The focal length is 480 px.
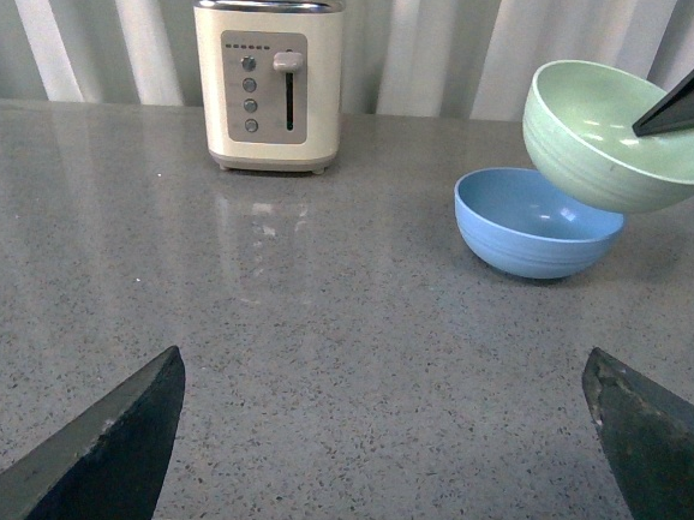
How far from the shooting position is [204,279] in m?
0.38

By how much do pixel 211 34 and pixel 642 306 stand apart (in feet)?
1.48

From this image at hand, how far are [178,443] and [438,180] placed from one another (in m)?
0.42

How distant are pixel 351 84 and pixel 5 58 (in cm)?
56.4

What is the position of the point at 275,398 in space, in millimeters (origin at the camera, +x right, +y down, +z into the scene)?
(-42, 81, 280)

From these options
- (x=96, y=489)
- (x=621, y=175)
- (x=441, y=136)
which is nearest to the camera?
(x=96, y=489)

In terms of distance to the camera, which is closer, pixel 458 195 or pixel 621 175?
pixel 621 175

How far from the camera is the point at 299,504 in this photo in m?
0.23

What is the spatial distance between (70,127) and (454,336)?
62.9cm

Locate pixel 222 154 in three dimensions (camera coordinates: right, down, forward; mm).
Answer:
(-138, -117, 527)

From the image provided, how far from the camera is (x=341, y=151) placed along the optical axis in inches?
24.78

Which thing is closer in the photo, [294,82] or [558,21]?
[294,82]

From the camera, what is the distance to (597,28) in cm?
73.1

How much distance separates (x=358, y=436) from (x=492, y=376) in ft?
0.33

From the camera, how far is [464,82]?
30.51 inches

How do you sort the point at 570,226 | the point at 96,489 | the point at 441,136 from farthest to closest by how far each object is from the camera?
the point at 441,136, the point at 570,226, the point at 96,489

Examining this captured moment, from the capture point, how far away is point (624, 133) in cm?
36.9

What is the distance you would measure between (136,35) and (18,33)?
0.19m

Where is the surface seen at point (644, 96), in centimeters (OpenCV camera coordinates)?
(22.5, -12.3, 36.6)

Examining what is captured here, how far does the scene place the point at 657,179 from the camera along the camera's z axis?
284 millimetres

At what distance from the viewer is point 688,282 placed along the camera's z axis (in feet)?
1.34

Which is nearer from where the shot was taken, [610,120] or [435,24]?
[610,120]

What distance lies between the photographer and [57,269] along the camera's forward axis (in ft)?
1.24
